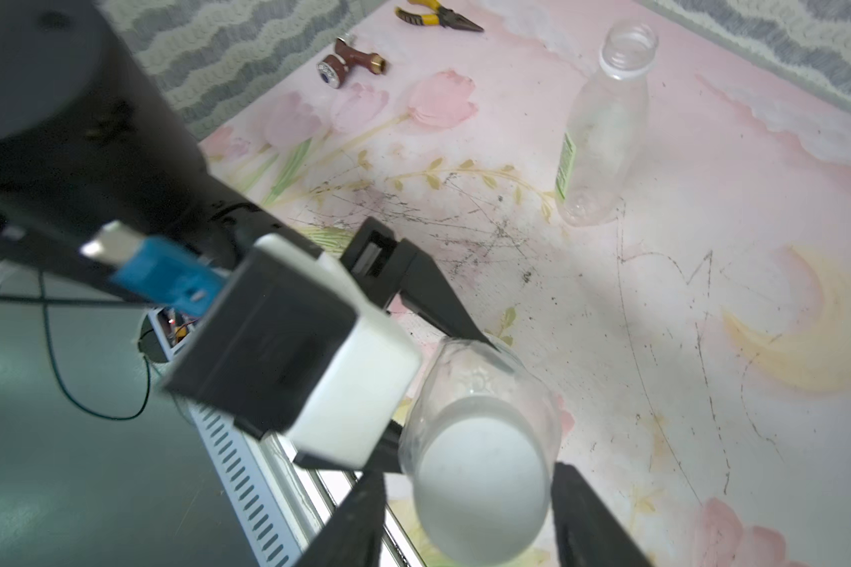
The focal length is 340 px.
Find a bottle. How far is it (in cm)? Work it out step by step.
Pixel: (611, 105)
Edges: (569, 114), (644, 133)
Span in the image = √((644 - 569)² + (133 - 114)²) = 77 px
Real span ≈ 6.7 cm
Distance from the camera = focal length × real span / span in the image = 340 × 6.7 / 77 = 29.6 cm
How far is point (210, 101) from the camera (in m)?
0.569
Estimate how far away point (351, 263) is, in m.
0.153
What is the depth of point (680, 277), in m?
0.385
